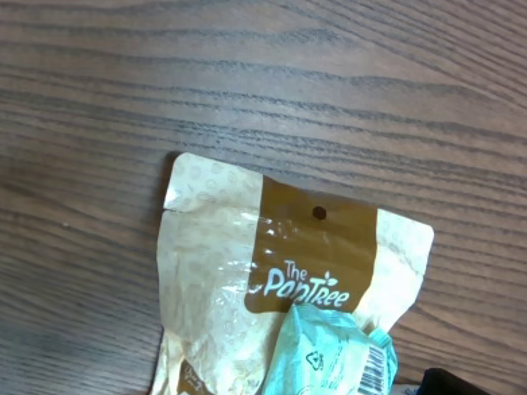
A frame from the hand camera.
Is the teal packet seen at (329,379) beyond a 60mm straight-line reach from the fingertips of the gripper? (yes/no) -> Yes
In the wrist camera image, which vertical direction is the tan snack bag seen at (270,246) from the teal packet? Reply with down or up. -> up
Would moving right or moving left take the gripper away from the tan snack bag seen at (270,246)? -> left
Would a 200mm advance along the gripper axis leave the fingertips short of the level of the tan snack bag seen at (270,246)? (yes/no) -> No
